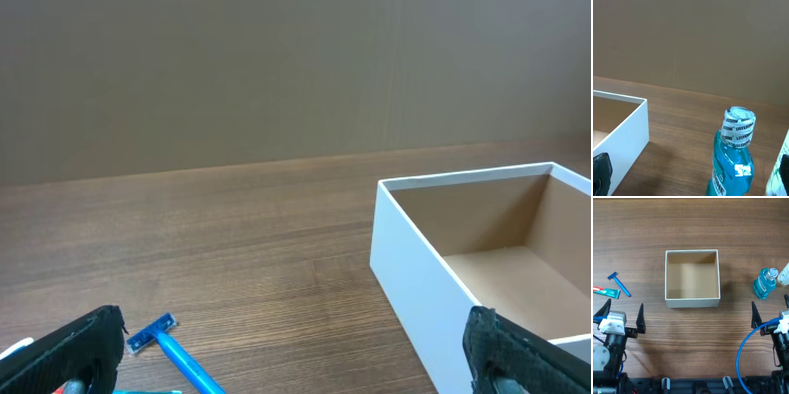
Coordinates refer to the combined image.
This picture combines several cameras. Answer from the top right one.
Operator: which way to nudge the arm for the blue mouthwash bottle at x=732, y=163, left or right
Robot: Right.
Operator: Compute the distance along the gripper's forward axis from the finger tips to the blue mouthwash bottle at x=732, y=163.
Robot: 2.3 inches.
